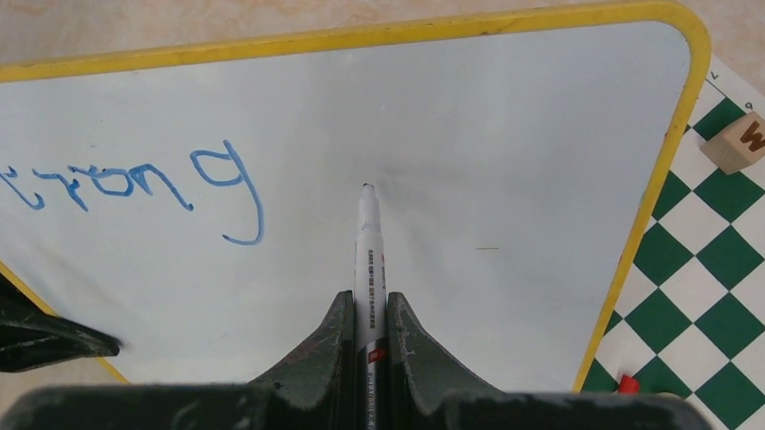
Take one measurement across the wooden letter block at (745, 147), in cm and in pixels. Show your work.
Actual size: about 3.3 cm
Edge pixels: (728, 125), (756, 162)
Size in pixels = sqrt((756 - 728)^2 + (162 - 125)^2) = 46 px
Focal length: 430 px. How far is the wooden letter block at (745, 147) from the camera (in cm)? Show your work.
Depth = focal length * actual size / size in pixels = 430 * 3.3 / 46 = 30.8 cm
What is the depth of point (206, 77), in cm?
16.4
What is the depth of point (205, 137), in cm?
18.2
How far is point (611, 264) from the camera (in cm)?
21.8
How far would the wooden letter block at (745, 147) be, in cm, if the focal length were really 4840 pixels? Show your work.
Depth = focal length * actual size / size in pixels = 4840 * 3.3 / 46 = 347.2 cm
